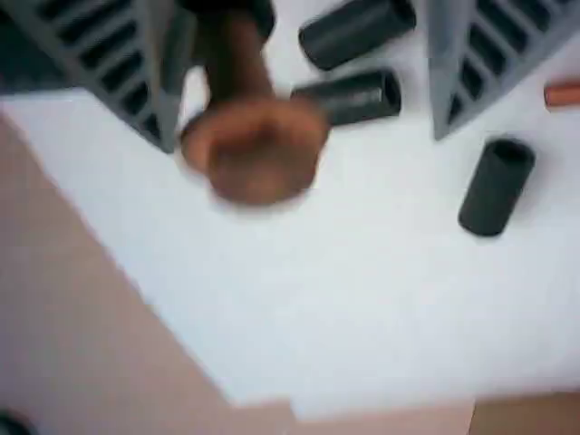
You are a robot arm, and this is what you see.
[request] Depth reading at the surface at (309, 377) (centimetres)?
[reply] About 27.1 cm
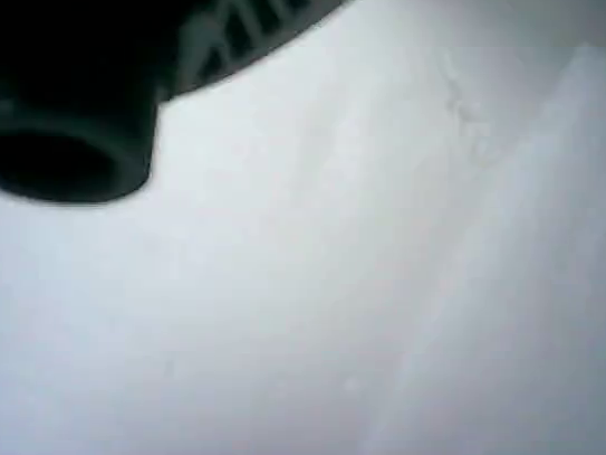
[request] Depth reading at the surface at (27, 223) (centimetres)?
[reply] About 21.3 cm
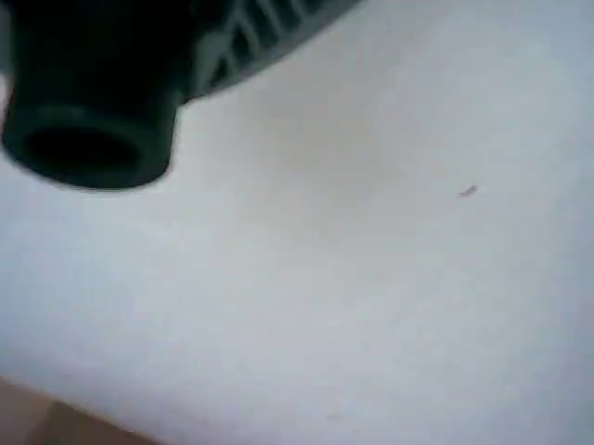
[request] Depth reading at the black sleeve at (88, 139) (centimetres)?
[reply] About 7.2 cm
